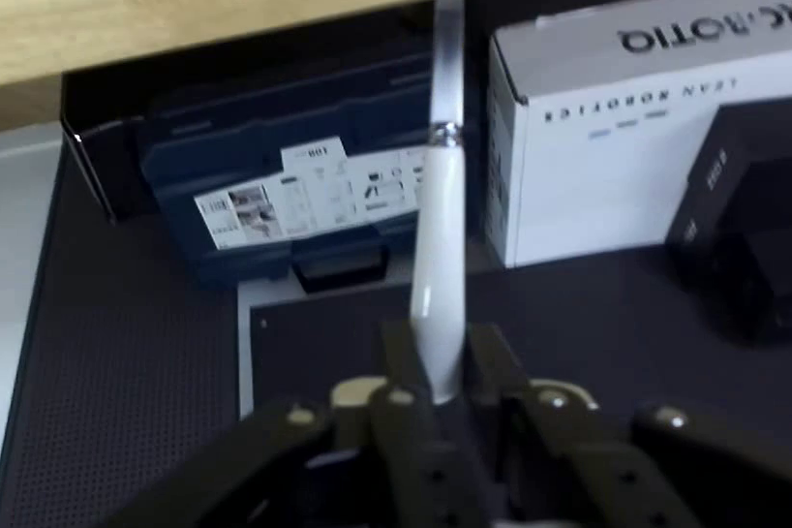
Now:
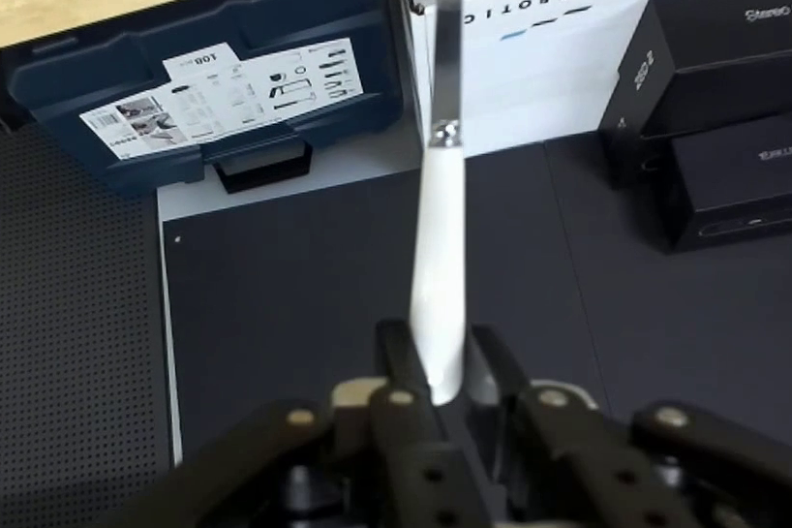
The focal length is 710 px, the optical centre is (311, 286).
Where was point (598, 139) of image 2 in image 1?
[666, 251]
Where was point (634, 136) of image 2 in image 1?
[706, 236]
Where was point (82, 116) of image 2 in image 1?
[197, 200]
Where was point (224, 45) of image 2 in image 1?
[336, 139]
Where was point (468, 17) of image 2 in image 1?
[563, 112]
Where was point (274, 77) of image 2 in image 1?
[372, 177]
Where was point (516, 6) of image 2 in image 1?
[605, 105]
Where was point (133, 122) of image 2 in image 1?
[239, 211]
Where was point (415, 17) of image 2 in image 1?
[519, 108]
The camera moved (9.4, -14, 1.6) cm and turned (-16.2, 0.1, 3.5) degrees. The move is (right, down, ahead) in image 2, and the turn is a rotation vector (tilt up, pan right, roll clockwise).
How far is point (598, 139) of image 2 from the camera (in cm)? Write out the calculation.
Match in image 1: (666, 251)
Lens distortion: small
Corrected for the turn = (666, 251) rotated by (16.2, -0.1, -3.5) degrees = (677, 18)
Disparity in y = 18 - 139 = -121 px
Pixels from centre = 18 - 286 = -268 px
Depth = (focal length * move down - pixels from centre * move ahead) / disparity = (710 * (-14) - (-268) * 1.6) / (-121) = (-9940 - (-428.8)) / (-121) = -9511.2 / (-121) = 78.6 cm
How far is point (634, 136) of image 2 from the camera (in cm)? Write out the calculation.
Match in image 1: (706, 236)
Lens distortion: small
Corrected for the turn = (706, 236) rotated by (16.2, -0.1, -3.5) degrees = (721, -2)
Disparity in y = -2 - 136 = -138 px
Pixels from centre = -2 - 286 = -288 px
Depth = (focal length * move down - pixels from centre * move ahead) / disparity = (710 * (-14) - (-288) * 1.6) / (-138) = (-9940 - (-460.8)) / (-138) = -9479.2 / (-138) = 68.7 cm
